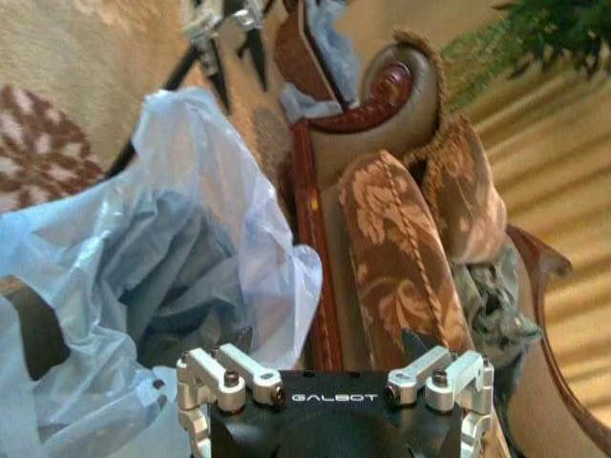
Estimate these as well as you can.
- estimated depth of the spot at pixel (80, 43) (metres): 0.612
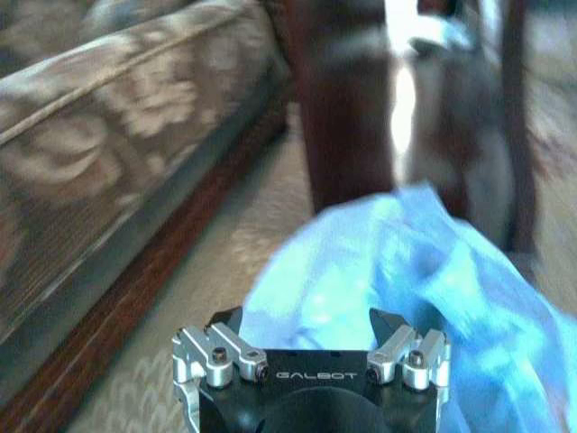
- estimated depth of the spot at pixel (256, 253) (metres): 0.817
